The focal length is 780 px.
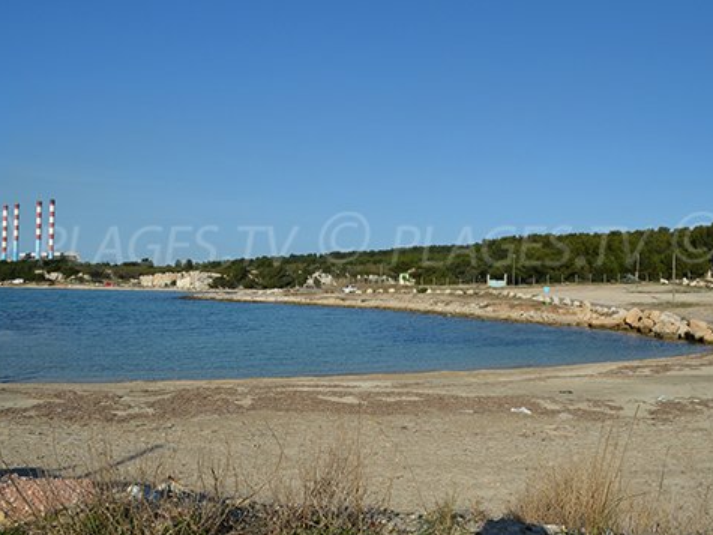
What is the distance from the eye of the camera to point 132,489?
208 inches

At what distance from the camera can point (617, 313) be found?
52.1 m

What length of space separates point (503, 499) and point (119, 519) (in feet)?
17.9

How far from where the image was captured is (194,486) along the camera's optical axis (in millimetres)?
8749

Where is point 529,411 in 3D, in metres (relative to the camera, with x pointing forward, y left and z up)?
(15.41, -3.44, -2.86)

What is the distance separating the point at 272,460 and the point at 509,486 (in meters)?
3.43

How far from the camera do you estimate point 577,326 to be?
169 feet

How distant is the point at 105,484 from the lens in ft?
16.3

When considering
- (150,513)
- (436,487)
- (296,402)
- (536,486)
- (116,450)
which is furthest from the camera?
(296,402)

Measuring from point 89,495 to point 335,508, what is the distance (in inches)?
60.8

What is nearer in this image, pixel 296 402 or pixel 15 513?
pixel 15 513

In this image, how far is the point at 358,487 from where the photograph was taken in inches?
200

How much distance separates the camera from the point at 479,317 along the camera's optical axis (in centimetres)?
6244

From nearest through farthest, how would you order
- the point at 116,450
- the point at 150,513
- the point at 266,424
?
the point at 150,513 → the point at 116,450 → the point at 266,424

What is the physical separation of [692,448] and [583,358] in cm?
2006

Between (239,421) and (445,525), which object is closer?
(445,525)

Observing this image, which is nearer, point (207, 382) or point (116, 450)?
point (116, 450)

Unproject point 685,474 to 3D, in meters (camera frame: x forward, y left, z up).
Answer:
(10.54, -4.51, -2.84)

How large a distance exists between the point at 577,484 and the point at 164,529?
10.3 ft

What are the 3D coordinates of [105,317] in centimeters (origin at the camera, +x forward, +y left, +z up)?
(6373, 2015, -406)

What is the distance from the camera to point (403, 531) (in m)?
5.39

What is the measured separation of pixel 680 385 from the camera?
64.3ft

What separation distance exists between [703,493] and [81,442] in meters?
8.91
